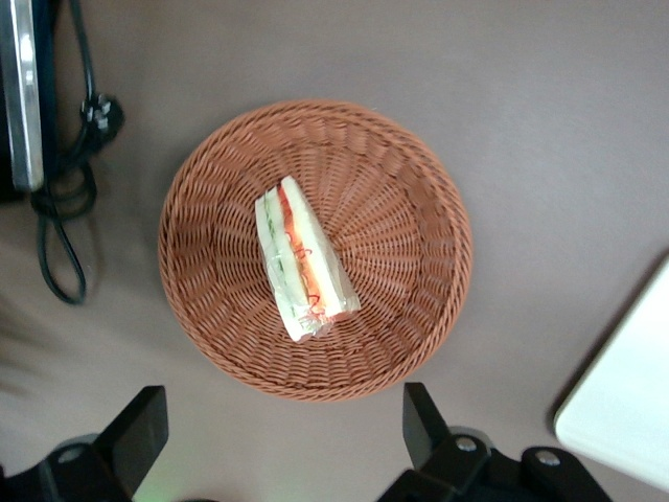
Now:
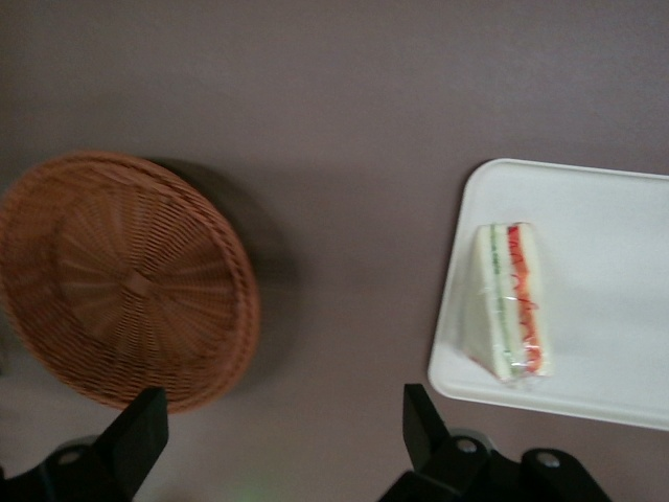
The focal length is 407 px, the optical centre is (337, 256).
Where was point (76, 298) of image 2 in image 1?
[230, 247]
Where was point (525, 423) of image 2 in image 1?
[616, 488]
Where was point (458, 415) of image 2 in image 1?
hidden
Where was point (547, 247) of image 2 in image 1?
out of view
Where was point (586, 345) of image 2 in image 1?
out of view
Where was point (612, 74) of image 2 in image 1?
out of view
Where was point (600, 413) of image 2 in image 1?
out of view
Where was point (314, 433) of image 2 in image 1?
hidden
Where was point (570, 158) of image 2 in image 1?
out of view
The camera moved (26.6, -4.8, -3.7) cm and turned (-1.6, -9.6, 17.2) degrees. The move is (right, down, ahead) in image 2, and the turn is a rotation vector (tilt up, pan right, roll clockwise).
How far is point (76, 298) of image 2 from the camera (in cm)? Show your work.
Match in image 1: (230, 247)
Lens distortion: small
With the camera's turn undone = (230, 247) rotated by (1.6, 9.6, -17.2) degrees = (300, 257)
Shift in x = 300 - 76 = 224 px
Pixels from centre = 300 - 337 = -37 px
Depth = (focal length × move right - pixels from centre × move ahead) / shift = (407 × 26.6 - (-37) × (-3.7)) / 224 = (10826.2 - 136.9) / 224 = 10689.3 / 224 = 47.7 cm
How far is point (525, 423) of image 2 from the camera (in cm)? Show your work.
Match in image 1: (616, 488)
Lens distortion: small
With the camera's turn undone = (616, 488) rotated by (1.6, 9.6, -17.2) degrees = (792, 392)
Shift in x = 792 - 525 = 267 px
Pixels from centre = 792 - 337 = 455 px
Depth = (focal length × move right - pixels from centre × move ahead) / shift = (407 × 26.6 - 455 × (-3.7)) / 267 = (10826.2 - (-1683.5)) / 267 = 12509.7 / 267 = 46.9 cm
